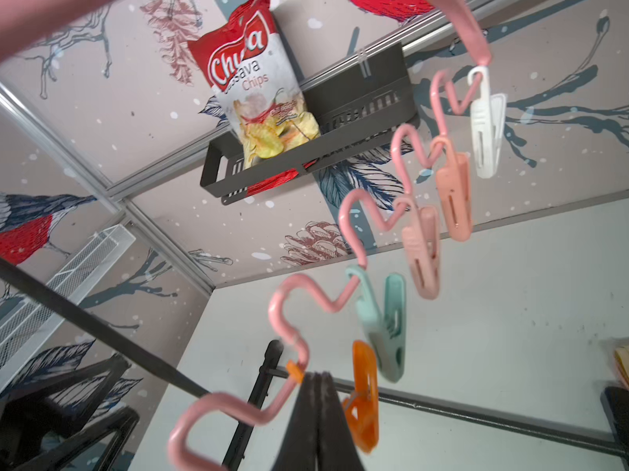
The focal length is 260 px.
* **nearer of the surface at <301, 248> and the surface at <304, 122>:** the surface at <304, 122>
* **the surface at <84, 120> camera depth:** 62.9 centimetres
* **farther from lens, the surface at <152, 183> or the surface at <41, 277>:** the surface at <152, 183>
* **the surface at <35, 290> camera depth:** 29.2 centimetres
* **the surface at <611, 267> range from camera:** 44.5 centimetres
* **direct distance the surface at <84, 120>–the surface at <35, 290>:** 52.0 centimetres
